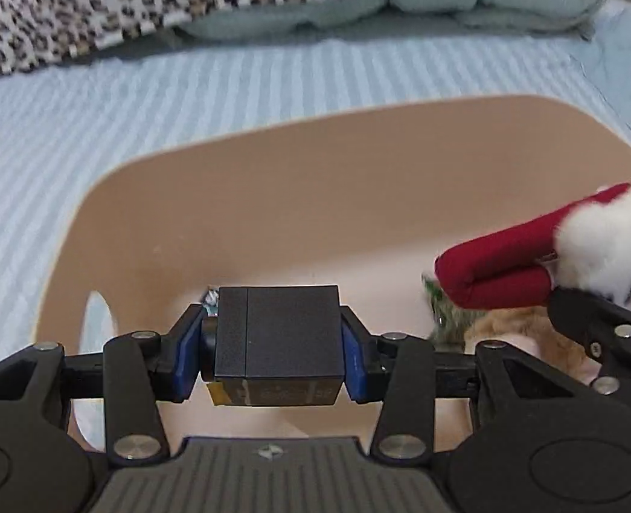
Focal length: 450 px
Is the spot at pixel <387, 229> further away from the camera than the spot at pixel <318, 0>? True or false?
false
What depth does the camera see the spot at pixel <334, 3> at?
about 20.7 inches
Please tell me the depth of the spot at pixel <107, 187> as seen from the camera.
about 8.1 inches
